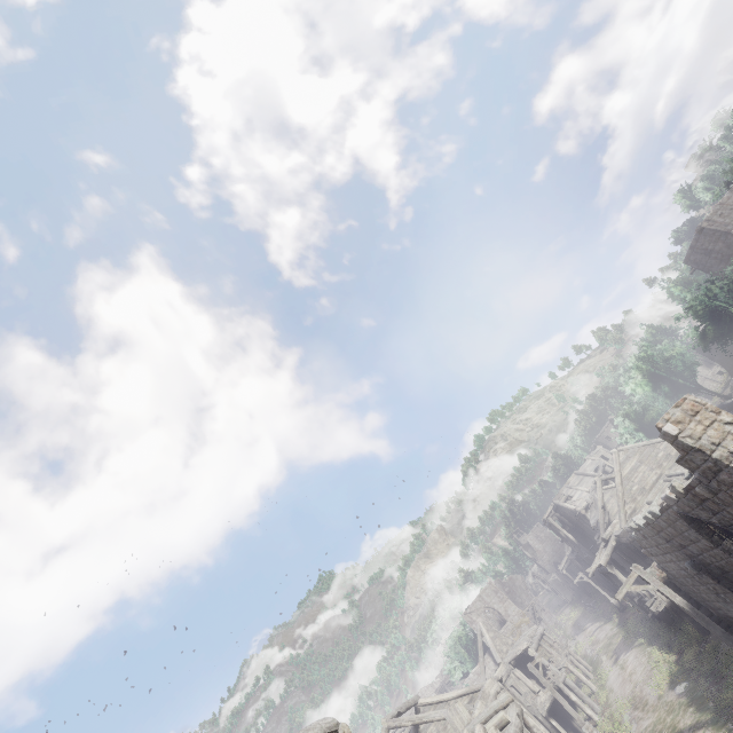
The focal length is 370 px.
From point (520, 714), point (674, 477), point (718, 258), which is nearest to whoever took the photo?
point (520, 714)

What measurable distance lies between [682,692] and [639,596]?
9.35 meters

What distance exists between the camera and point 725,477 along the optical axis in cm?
902

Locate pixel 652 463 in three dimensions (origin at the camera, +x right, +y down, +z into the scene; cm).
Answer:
(1978, 670, 2538)

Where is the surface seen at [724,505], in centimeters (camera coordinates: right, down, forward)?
(1020, 397, 1045)

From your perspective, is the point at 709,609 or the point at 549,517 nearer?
the point at 709,609

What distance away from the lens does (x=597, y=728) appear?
22078 mm

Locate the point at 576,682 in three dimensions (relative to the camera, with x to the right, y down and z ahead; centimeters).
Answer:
(2061, 3094, 3594)

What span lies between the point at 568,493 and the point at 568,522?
21.4ft

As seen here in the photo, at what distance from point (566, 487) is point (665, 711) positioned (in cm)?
3068

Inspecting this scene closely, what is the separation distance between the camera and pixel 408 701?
23.8 m

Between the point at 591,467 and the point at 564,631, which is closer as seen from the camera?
the point at 591,467

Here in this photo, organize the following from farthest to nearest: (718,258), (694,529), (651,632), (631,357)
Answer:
(631,357)
(718,258)
(651,632)
(694,529)

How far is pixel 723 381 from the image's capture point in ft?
153

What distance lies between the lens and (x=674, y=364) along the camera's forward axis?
3334 cm

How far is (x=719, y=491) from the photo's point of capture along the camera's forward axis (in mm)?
10125

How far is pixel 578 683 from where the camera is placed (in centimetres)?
3597

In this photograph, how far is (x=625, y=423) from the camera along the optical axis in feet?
121

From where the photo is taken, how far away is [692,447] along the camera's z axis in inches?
360

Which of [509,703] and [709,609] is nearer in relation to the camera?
[509,703]

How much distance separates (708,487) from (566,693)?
79.9ft

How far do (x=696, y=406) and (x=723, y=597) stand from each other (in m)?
11.0

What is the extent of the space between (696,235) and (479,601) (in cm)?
4728
